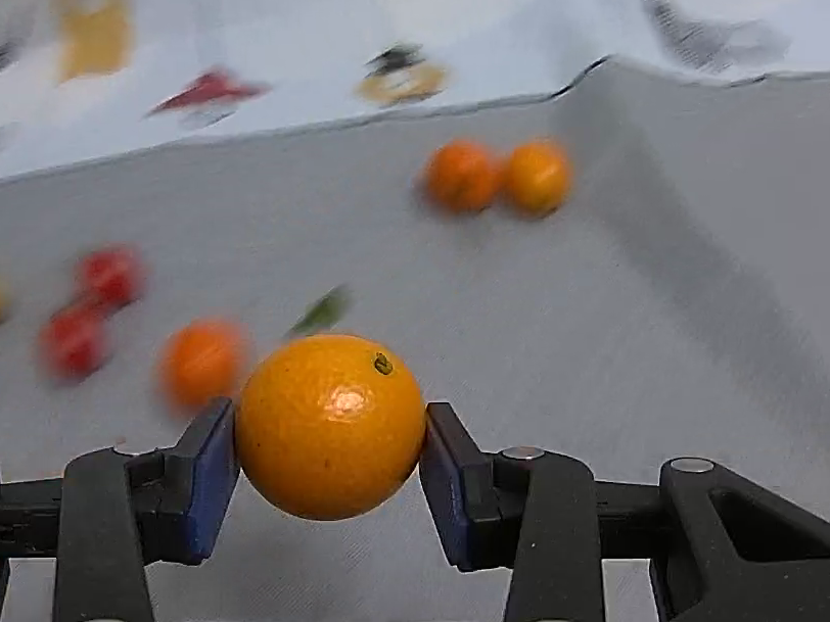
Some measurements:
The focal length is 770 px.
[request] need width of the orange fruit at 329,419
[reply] 3.3 cm
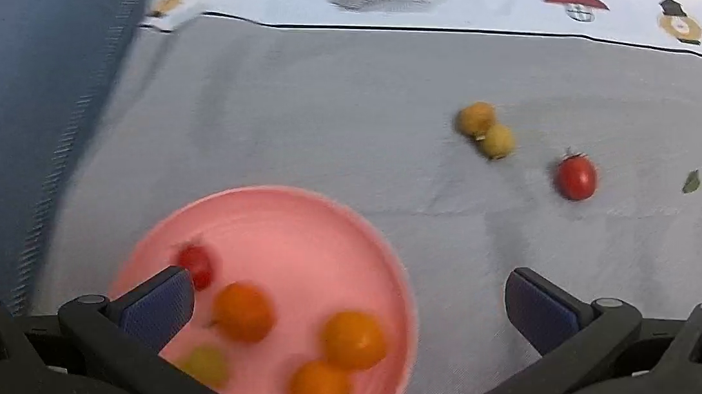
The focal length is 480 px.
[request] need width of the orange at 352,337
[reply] 3.8 cm
